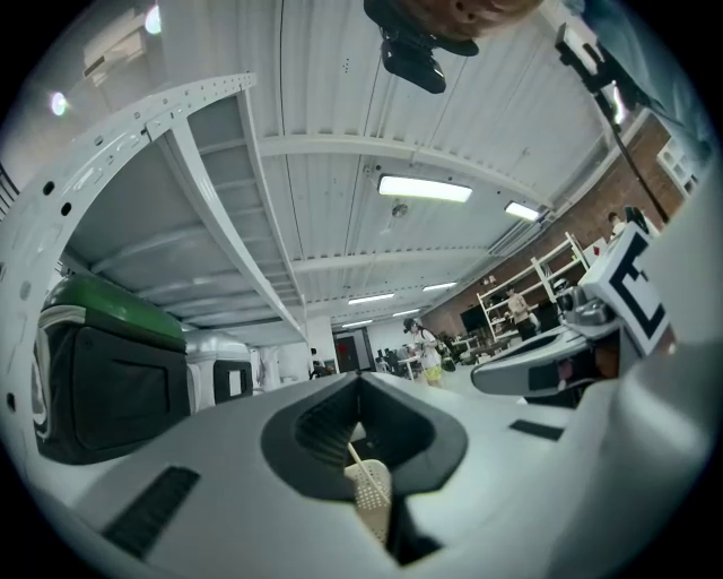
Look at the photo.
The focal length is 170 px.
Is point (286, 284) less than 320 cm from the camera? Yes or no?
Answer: Yes
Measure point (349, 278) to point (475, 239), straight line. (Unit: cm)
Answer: ~304.6 cm
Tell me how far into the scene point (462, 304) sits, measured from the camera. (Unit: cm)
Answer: ~490.0 cm
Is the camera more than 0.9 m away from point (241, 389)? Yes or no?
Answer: No
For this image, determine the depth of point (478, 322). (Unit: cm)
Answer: ~463.8 cm
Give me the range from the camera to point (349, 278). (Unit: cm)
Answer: ~384.4 cm
